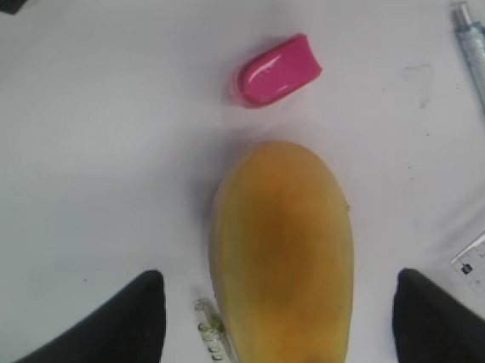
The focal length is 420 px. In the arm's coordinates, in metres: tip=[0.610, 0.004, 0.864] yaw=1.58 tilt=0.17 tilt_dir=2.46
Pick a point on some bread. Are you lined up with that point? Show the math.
Bread: pixel (285, 272)
Spot straight below the gripper: (269, 256)
Offset right in the picture ≈ 0.005 m
Offset up in the picture ≈ -0.006 m
Picture right, in the arm's axes = (cos(yaw), sin(yaw)) = (cos(1.58), sin(1.58)) = (-0.009, 1.000)
Picture up, in the arm's axes = (-sin(yaw), cos(yaw)) = (-1.000, -0.009)
Move = offset right * picture right + offset up * picture up = 0.005 * (-0.009, 1.000) + (-0.006) * (-1.000, -0.009) = (0.006, 0.005) m
Goal = tip + move = (0.610, 0.004) + (0.006, 0.005) = (0.616, 0.009) m
Distance to move = sqrt(0.006^2 + 0.005^2) = 0.008 m
Lined up (within 0.02 m)? 0.008 < 0.02, so yes
